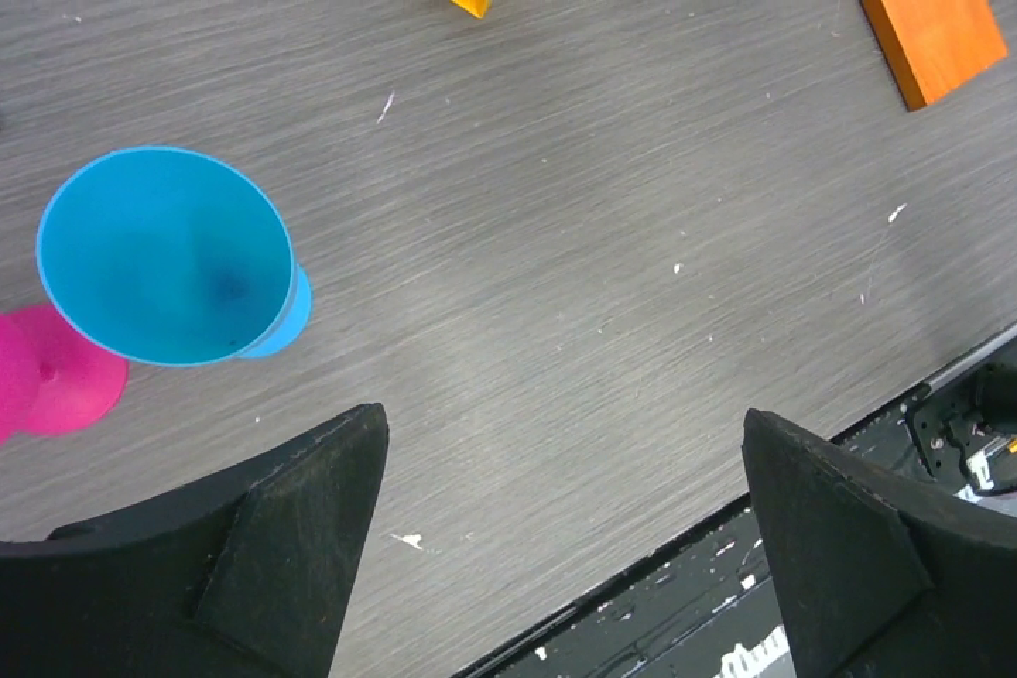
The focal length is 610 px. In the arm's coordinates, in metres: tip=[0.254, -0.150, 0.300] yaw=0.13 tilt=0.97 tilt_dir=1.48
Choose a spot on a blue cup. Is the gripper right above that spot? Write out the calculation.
Blue cup: at (171, 274)
Going straight down, the gripper lands at: (436, 391)
Offset right in the image ≈ -0.140 m
Offset up in the image ≈ 0.060 m
Image right, in the arm's axes = (cos(yaw), sin(yaw)) = (cos(0.13), sin(0.13)) = (0.992, 0.130)
Image up, in the arm's axes = (-sin(yaw), cos(yaw)) = (-0.130, 0.992)
Move = offset right * image right + offset up * image up = -0.140 * (0.992, 0.130) + 0.060 * (-0.130, 0.992) = (-0.147, 0.041) m
New position = tip + move = (0.254, -0.150) + (-0.147, 0.041) = (0.107, -0.109) m
Distance to move = sqrt((-0.147)^2 + 0.041^2) = 0.153 m
Lined up (within 0.02 m)? 0.153 >= 0.02, so no
